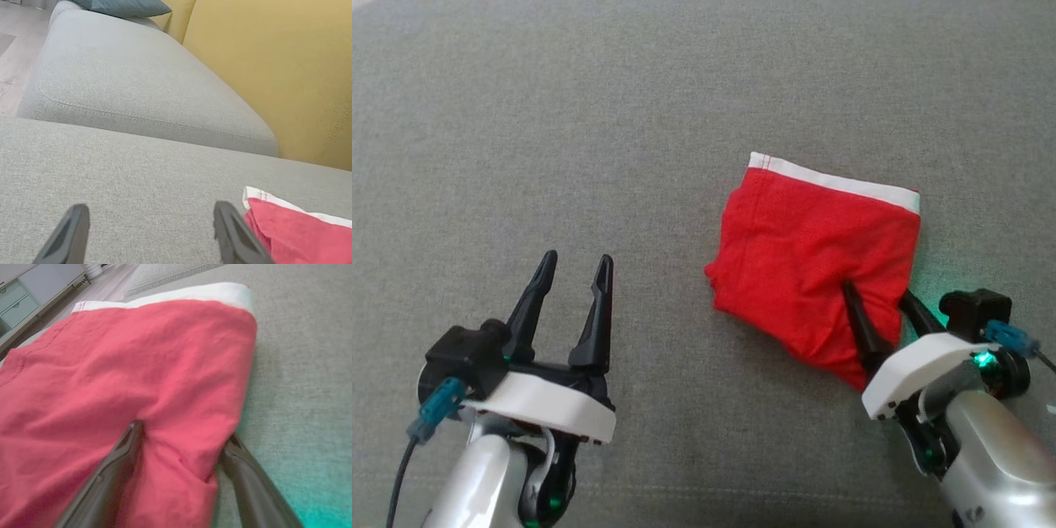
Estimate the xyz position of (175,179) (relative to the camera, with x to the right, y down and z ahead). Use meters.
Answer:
(0.000, 0.051, 0.345)

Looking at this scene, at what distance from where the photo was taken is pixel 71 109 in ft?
1.881

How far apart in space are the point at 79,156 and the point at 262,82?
0.713 m

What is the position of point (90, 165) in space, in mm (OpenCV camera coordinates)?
(-89, 35, 322)

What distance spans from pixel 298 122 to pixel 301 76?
114mm

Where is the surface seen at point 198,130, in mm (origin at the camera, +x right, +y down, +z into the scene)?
(46, -2, 659)

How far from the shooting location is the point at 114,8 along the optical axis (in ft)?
5.229

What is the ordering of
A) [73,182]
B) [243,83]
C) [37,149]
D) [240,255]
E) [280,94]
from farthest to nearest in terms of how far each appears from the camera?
[243,83], [280,94], [37,149], [73,182], [240,255]

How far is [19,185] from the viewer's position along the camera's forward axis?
26.1 centimetres

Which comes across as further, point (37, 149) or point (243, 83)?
point (243, 83)

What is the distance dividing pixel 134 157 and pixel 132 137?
0.275 ft

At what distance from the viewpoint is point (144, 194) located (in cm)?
30.0

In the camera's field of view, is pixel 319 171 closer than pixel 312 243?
No

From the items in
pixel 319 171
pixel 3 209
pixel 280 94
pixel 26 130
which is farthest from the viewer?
pixel 280 94

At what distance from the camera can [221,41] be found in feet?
4.128

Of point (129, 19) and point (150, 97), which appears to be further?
point (129, 19)

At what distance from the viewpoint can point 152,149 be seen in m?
0.412

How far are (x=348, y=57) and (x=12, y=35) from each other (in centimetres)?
214.2

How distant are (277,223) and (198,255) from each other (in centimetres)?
6.6

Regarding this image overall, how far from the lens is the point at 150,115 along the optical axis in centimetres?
62.9

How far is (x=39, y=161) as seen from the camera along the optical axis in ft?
0.996

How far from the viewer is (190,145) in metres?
0.477

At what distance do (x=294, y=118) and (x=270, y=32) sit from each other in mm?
309
